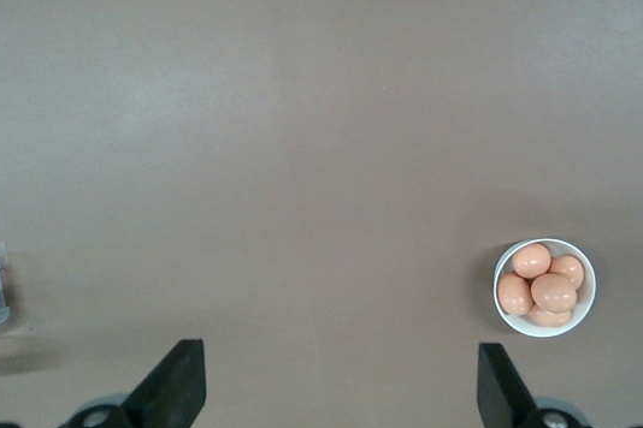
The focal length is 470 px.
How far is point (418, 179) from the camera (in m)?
0.570
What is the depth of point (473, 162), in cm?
56.6
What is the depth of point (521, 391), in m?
0.118
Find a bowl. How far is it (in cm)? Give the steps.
Location: (524, 325)
Edge pixels: (544, 238), (544, 337)
Span in the image = 337 - 238 = 99 px
Actual span ~ 11.5 cm
Distance from the camera = focal length * actual span / span in the image = 470 * 11.5 / 99 = 54.6 cm
